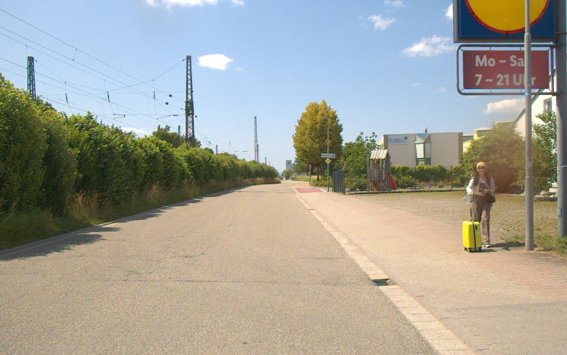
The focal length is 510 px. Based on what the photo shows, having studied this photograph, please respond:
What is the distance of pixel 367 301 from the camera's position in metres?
6.26

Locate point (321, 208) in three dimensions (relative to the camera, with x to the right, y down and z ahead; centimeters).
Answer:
(172, 133, 2321)

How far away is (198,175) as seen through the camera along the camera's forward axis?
1586 inches

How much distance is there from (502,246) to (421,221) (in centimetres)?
531

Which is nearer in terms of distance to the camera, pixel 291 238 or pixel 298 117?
pixel 291 238

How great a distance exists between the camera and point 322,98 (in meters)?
74.1

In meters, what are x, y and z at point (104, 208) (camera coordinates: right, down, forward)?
(-6.26, 1.02, 18.06)

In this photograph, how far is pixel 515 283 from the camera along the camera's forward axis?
6.83 metres

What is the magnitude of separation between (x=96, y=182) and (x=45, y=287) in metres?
11.6

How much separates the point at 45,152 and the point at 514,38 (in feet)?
37.0

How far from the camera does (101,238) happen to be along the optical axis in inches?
484

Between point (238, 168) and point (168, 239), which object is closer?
point (168, 239)

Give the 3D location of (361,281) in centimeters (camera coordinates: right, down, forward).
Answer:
(117, 148, 770)

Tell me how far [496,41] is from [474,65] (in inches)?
28.7

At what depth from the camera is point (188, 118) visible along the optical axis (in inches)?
2052

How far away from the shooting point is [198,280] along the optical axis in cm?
753

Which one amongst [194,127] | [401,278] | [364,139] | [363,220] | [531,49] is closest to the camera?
[401,278]

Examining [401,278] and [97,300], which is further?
[401,278]

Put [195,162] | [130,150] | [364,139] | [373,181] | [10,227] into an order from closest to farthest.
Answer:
[10,227] < [130,150] < [195,162] < [373,181] < [364,139]

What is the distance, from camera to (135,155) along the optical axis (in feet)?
77.6

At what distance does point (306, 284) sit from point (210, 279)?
1.43m

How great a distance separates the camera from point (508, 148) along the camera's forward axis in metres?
28.4

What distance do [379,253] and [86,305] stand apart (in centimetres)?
583
